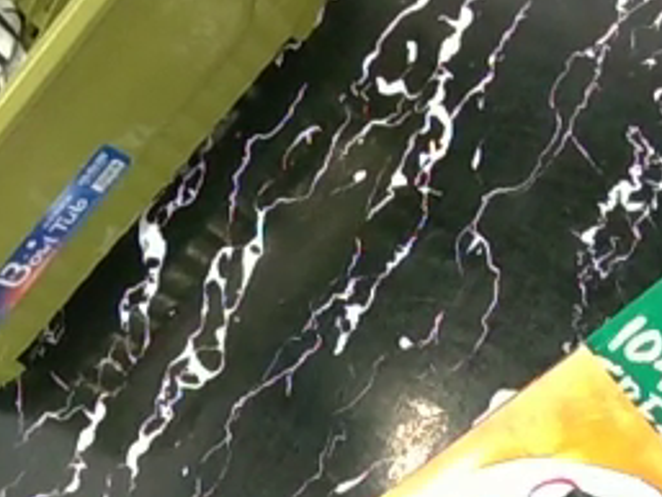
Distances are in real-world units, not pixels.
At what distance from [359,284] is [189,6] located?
0.157m

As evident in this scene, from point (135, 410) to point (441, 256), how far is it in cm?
18.2

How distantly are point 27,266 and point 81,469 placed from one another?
0.127 m

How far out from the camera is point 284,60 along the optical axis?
55.5 centimetres

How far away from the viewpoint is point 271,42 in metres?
0.511

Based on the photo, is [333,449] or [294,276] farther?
[294,276]

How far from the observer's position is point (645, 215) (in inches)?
18.40

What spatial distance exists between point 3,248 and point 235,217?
13.3cm

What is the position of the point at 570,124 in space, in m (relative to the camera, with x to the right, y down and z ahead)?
(0.111, -0.056, 0.491)

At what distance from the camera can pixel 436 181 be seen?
507 mm

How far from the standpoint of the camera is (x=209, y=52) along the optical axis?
47.1 centimetres

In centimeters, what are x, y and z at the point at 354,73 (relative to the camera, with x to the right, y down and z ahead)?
(1.1, -8.9, 53.9)

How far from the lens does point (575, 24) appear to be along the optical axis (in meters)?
0.504

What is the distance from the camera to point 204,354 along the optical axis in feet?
1.727

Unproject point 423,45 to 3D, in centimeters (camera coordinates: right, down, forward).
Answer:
(4.6, -10.1, 52.9)

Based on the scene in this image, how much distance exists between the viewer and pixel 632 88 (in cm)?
48.5

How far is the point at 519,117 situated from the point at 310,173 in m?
0.108

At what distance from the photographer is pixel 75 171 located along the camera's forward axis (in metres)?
0.455

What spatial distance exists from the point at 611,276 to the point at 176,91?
215 mm
